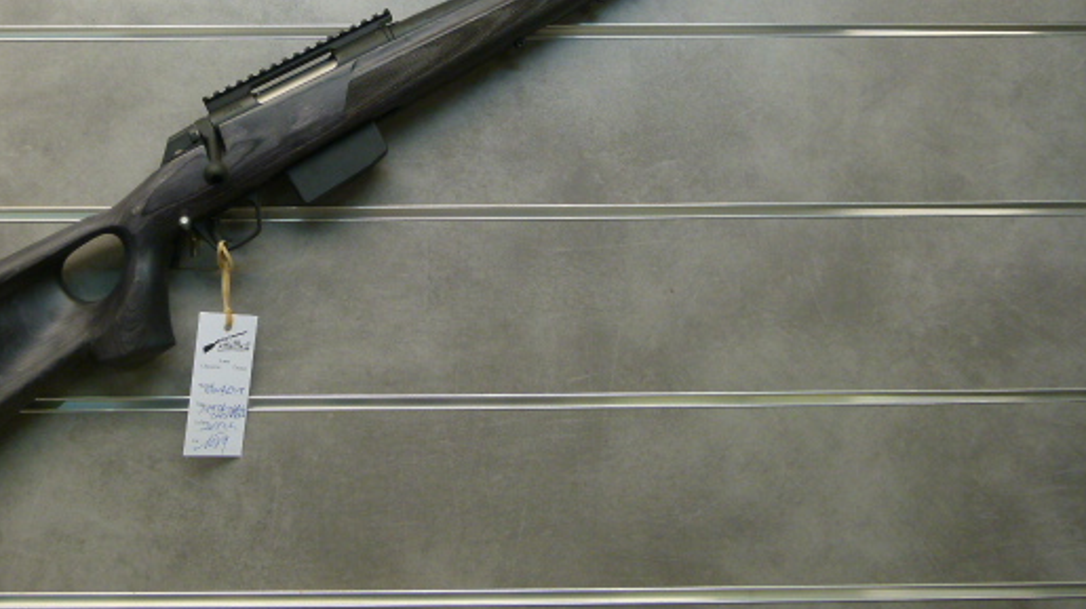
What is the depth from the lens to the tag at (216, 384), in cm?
102.3
